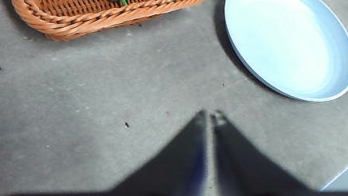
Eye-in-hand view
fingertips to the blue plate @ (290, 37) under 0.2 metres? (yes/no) no
